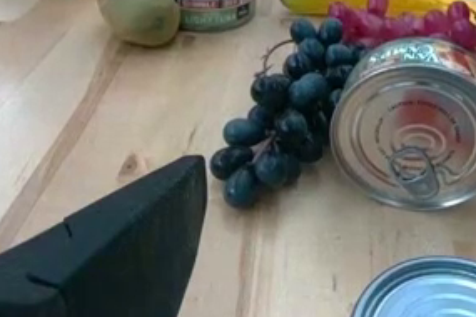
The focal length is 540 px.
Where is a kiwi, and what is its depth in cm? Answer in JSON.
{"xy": [141, 10], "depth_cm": 38.5}
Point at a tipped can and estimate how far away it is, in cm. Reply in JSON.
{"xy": [416, 124], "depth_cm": 24.9}
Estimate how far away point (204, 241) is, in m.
0.257
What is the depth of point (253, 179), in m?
0.273
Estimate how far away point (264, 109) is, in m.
0.294
